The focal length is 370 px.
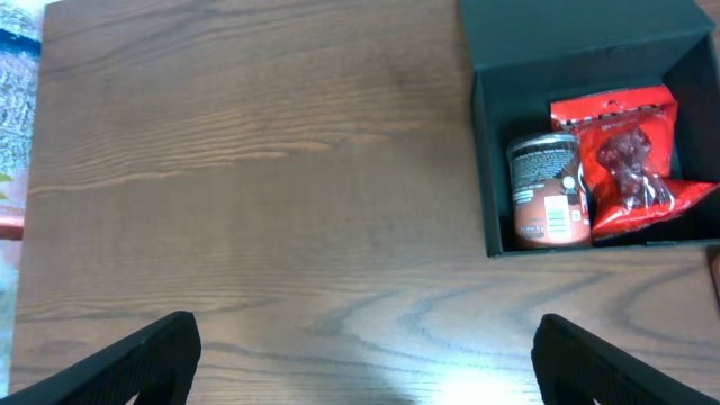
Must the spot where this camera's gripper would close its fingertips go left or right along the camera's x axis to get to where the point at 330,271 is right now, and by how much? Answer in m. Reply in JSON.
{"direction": "left", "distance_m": 0.038}

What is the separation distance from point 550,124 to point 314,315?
344 millimetres

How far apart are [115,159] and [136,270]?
175 millimetres

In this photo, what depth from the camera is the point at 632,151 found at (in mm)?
333

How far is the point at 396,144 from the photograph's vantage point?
443 millimetres

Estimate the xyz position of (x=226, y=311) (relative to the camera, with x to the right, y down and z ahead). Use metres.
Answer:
(-0.172, 0.137, 0.460)

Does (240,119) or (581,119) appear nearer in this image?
(581,119)

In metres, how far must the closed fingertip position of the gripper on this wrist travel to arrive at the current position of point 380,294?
0.331

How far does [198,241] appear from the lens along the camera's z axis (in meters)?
0.486

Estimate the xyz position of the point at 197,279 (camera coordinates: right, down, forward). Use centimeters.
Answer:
(-21.6, 10.1, 47.7)

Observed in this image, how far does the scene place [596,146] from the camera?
354 mm

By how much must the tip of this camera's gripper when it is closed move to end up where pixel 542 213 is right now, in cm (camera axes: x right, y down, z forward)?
(16.2, -2.4, 23.1)

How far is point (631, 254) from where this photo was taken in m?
0.365

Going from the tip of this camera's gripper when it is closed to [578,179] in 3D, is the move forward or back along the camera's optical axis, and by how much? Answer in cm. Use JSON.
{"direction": "forward", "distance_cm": 23.0}

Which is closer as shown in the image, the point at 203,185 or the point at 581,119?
the point at 581,119

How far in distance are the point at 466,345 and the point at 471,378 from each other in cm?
3.3

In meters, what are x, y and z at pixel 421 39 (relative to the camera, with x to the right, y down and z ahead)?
(0.074, -0.204, 0.457)

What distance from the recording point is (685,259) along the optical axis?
35.3cm

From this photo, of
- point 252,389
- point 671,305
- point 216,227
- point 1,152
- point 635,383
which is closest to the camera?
point 635,383

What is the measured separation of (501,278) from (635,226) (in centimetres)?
13.1

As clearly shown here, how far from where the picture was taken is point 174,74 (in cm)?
54.2

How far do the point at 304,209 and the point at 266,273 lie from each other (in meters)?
0.093

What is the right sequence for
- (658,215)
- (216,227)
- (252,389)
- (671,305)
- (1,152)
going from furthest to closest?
(1,152), (216,227), (252,389), (671,305), (658,215)

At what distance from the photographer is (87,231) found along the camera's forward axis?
534 mm

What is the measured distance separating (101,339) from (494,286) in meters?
0.521

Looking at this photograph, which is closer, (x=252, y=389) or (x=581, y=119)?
(x=581, y=119)

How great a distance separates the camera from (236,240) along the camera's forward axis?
473mm
